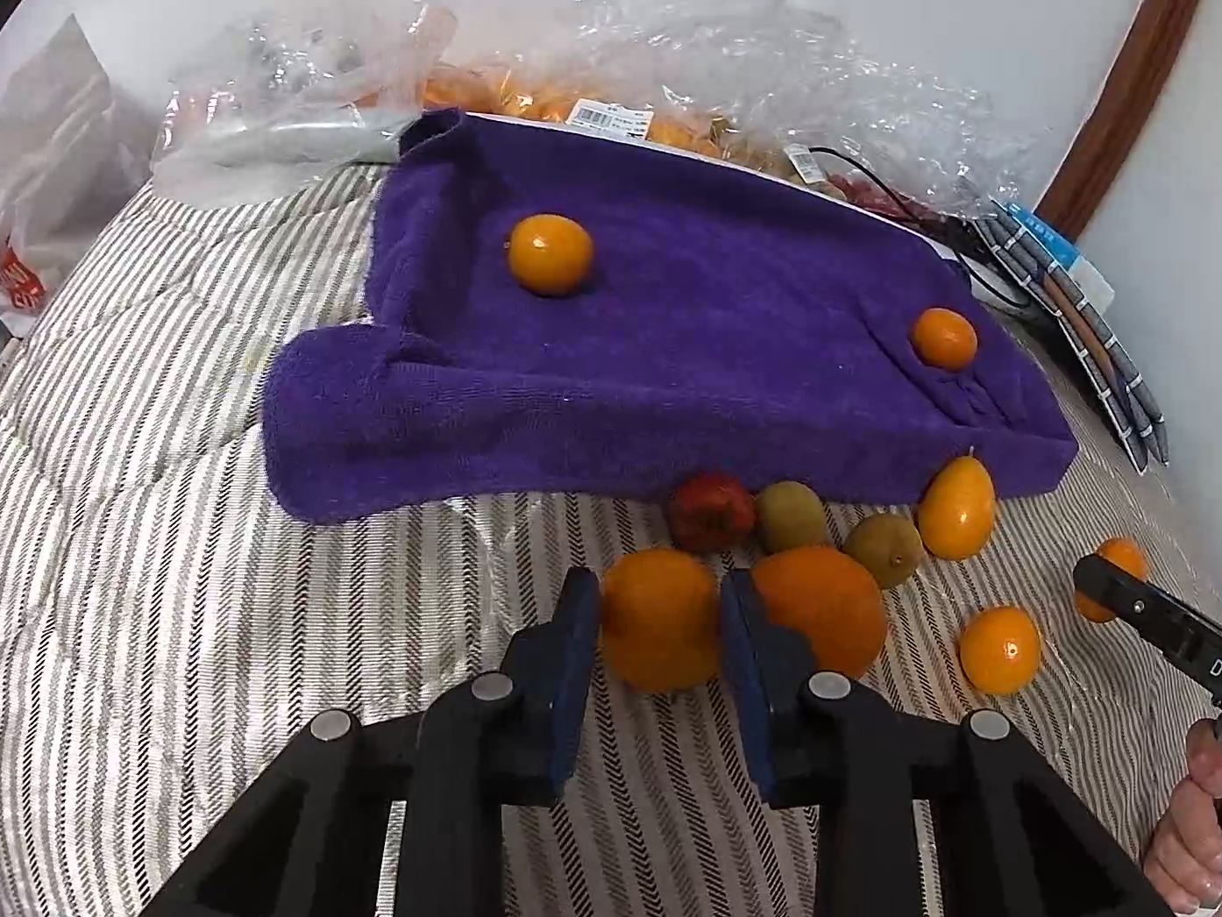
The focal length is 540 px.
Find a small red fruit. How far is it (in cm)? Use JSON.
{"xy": [712, 509], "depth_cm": 15.8}
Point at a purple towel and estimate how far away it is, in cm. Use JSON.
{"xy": [736, 330], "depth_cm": 23.9}
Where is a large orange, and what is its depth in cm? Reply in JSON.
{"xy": [820, 592], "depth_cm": 12.3}
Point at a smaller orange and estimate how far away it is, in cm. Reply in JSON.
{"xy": [546, 248], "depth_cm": 19.6}
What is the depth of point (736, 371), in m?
0.22
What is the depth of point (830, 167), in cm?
40.5
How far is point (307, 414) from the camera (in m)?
0.12
